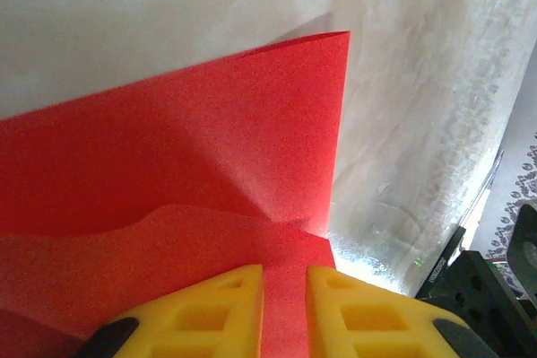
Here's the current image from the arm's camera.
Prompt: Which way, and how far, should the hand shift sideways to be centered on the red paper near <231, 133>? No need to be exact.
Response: Probably 1 centimetre left.

